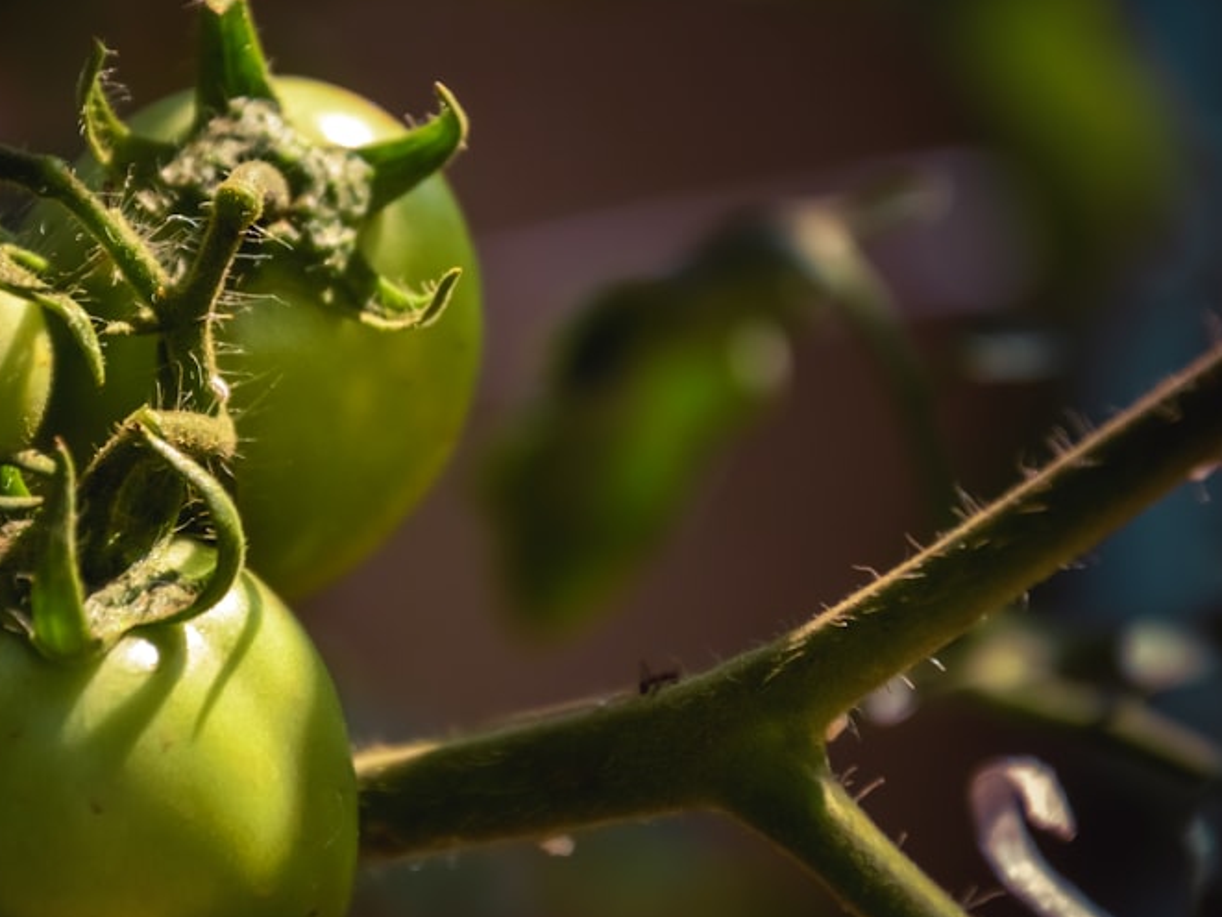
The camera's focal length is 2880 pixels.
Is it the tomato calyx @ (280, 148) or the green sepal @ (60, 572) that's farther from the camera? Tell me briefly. It would be the tomato calyx.
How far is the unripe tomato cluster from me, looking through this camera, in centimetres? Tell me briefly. That's 21.9 centimeters.
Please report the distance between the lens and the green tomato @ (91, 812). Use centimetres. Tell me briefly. That's 21.7 centimeters.
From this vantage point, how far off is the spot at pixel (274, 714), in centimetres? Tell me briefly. 22.6 centimeters or so.
